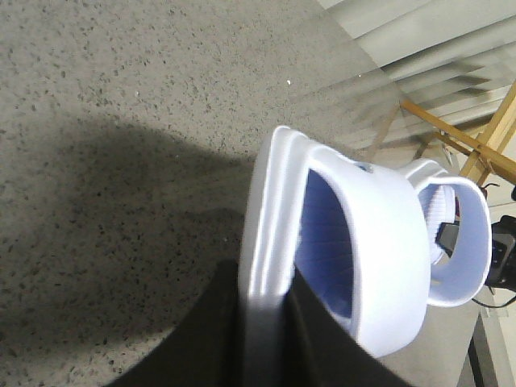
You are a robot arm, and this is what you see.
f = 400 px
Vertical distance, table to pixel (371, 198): 12.1 centimeters
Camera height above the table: 15.9 centimeters
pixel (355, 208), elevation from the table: 11.9 centimeters
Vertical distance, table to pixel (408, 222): 12.6 centimeters
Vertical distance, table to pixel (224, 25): 0.0 centimeters
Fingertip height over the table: 9.2 centimeters
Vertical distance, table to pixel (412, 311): 11.9 centimeters
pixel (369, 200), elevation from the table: 12.1 centimeters
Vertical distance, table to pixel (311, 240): 8.4 centimeters
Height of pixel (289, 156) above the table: 10.7 centimeters
